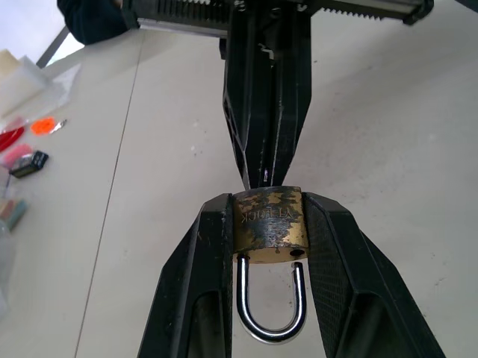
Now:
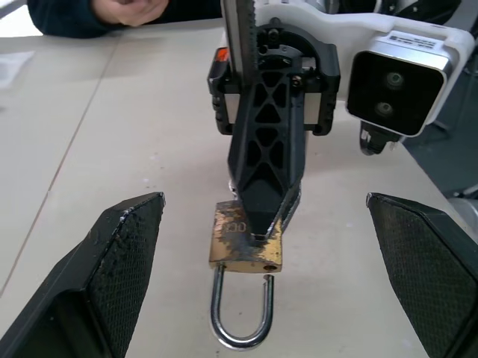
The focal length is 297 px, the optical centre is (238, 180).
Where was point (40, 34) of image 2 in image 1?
[82, 46]
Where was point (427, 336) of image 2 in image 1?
on the gripper
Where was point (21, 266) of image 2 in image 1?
[101, 250]
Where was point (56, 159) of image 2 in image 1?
[112, 151]
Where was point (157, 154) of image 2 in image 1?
[198, 120]
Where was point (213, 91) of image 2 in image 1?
moved
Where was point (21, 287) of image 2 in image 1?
[104, 268]
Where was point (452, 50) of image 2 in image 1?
out of view
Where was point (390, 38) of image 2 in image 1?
out of view
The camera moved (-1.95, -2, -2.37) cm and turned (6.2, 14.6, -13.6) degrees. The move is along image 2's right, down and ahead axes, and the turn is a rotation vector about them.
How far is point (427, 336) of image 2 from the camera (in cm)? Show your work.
In image 1: it moves with the camera, so can't triangulate
Estimated depth ≈ 7.0 cm
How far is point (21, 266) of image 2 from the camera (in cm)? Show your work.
In image 1: (101, 250)
Lens distortion: small
With the camera's turn undone = (101, 250) rotated by (-6.2, -14.6, 13.6) degrees = (-32, 249)
Shift in x = -32 - 21 = -53 px
Pixels from centre = -32 - 238 = -270 px
Depth = (focal length · move right - pixels from centre · move ahead) / shift = (297 · (-1.95) - (-270) · (-2.37)) / (-53) = (-579.15 - 639.9) / (-53) = -1219.05 / (-53) = 23.0 cm
